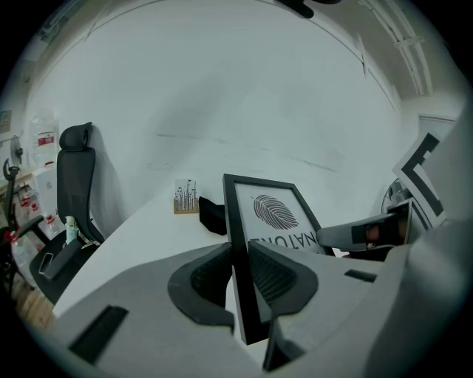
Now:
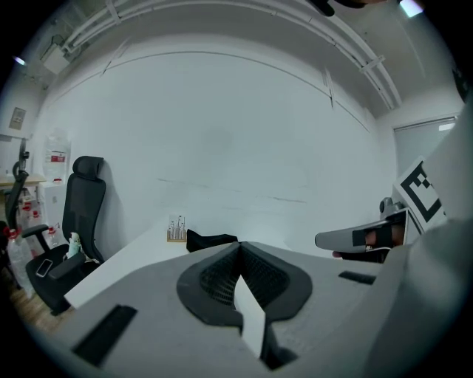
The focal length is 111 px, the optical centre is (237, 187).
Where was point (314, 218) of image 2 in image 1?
[339, 189]
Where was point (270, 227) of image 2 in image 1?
hidden
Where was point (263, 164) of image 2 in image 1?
[296, 117]
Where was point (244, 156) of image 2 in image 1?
[273, 104]
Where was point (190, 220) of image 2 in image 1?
[202, 184]
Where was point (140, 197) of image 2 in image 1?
[136, 160]
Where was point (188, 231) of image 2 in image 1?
[201, 199]
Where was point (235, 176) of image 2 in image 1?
[261, 128]
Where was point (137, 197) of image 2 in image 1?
[134, 160]
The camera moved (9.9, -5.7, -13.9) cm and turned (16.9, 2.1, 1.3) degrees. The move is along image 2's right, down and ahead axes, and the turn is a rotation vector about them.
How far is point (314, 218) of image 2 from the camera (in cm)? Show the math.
Match in image 1: (339, 189)
Lens distortion: too large to triangulate
Estimated depth ≈ 78.2 cm
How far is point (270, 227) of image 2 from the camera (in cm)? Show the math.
Match in image 1: hidden, so can't triangulate
Estimated depth ≈ 72.2 cm
